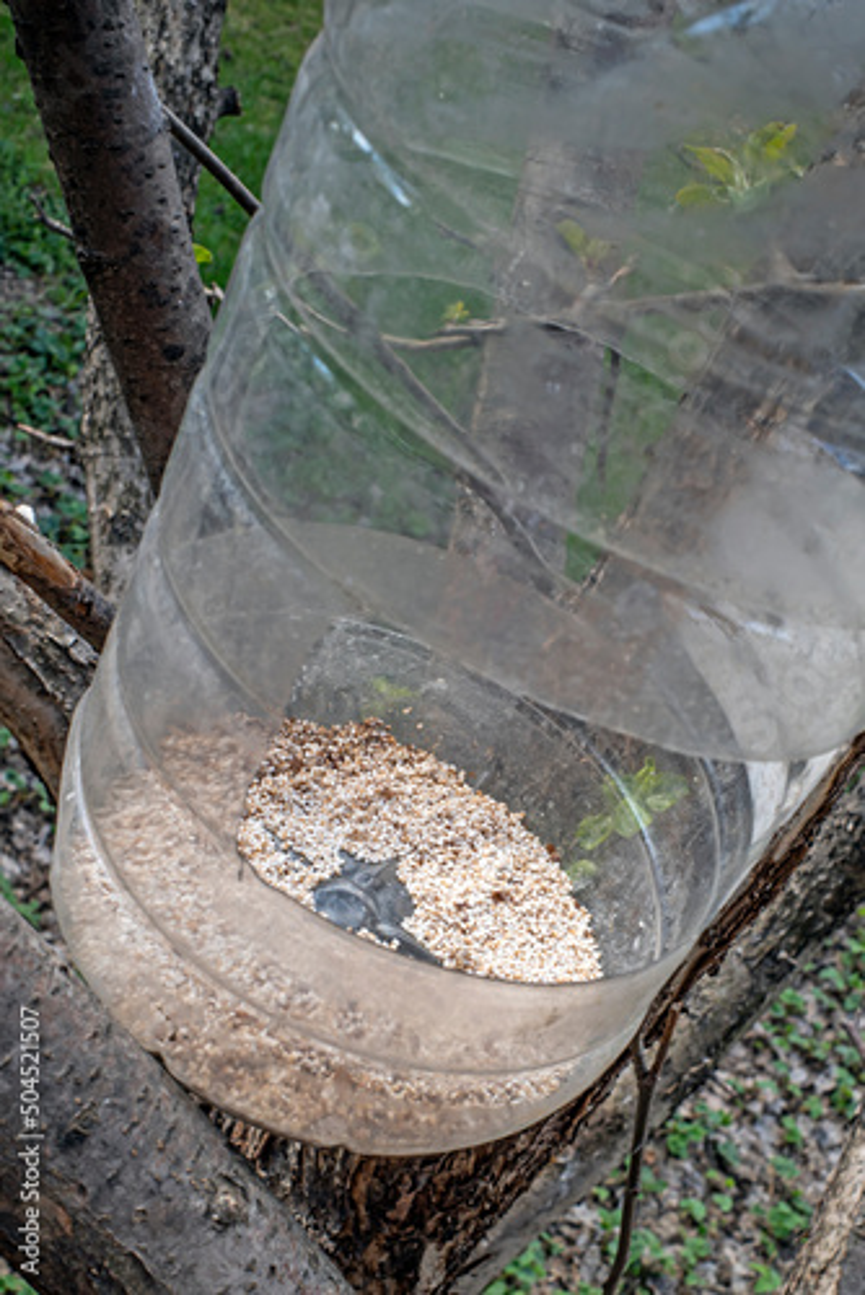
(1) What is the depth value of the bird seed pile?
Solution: 54.4 cm
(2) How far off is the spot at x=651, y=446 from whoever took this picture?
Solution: 47.2 cm
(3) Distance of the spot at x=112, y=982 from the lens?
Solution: 46.8 cm
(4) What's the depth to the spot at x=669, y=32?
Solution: 42.7 cm
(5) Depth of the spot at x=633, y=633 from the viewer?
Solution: 46.5 cm
